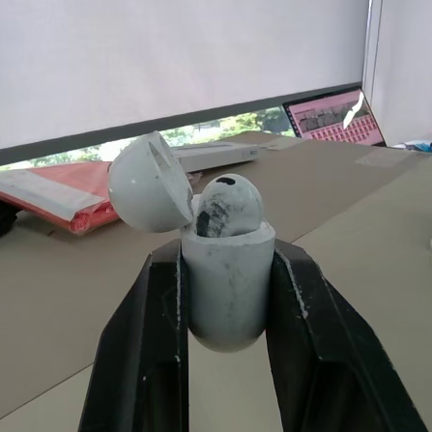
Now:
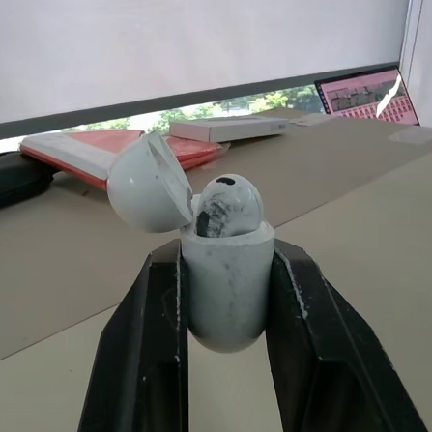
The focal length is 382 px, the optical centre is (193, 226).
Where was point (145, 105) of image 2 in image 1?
[115, 133]
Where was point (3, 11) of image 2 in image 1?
out of view
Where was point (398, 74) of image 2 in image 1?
[361, 93]
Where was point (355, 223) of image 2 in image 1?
[332, 258]
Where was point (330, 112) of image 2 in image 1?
[299, 134]
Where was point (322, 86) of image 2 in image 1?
[290, 108]
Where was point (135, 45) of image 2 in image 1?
[102, 73]
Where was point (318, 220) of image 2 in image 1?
hidden
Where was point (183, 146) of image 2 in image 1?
hidden
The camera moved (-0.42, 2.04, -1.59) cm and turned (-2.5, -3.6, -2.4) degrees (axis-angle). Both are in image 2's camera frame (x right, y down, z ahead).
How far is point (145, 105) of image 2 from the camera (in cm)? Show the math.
Same point in image 1: (115, 133)
Lens distortion: small
Corrected for the turn = (115, 133) rotated by (2.5, 3.6, 2.4) degrees = (143, 114)
Parallax in y = 114 - 105 = 9 px, too small to triangulate
Depth: about 77.5 cm
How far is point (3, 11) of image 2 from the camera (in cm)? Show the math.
Same point in image 1: out of view, so can't triangulate
Depth: about 62.9 cm
